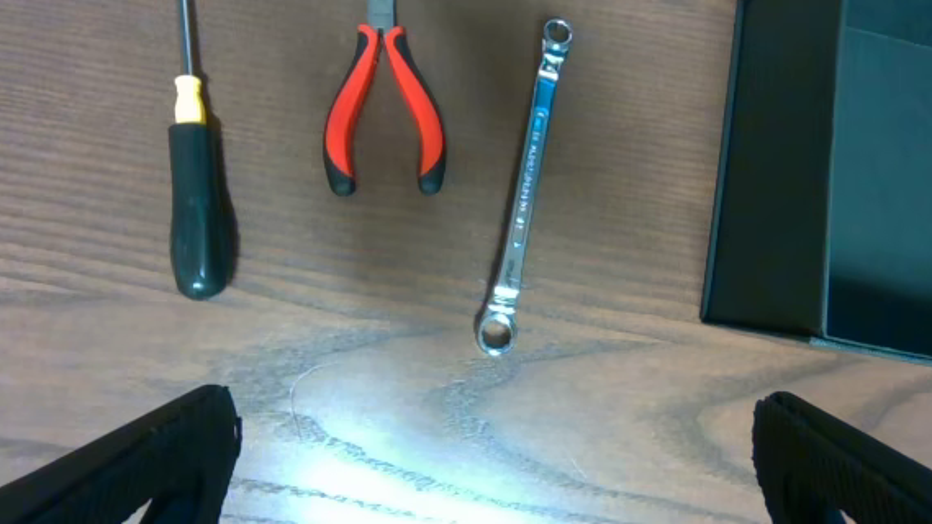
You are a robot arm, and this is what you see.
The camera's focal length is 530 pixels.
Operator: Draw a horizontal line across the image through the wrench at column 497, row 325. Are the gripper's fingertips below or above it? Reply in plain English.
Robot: In the image, the gripper's fingertips are below the wrench at column 497, row 325.
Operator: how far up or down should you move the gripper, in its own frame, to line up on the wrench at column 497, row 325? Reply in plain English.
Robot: The gripper's vertical error to the wrench at column 497, row 325, expressed in its own frame, is 7.8 centimeters down.
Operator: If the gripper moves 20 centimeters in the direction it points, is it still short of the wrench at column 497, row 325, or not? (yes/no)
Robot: no
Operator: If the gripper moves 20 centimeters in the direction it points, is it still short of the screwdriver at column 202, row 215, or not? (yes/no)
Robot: no
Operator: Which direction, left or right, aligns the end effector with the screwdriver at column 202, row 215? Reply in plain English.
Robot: Aligning the TCP with the screwdriver at column 202, row 215 requires a shift to the left.
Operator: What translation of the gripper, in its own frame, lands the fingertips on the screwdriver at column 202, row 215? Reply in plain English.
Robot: In the gripper frame, the offset from the fingertips to the screwdriver at column 202, row 215 is 12.4 centimeters left, 2.0 centimeters down and 13.2 centimeters forward.
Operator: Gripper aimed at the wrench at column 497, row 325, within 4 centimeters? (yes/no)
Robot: no
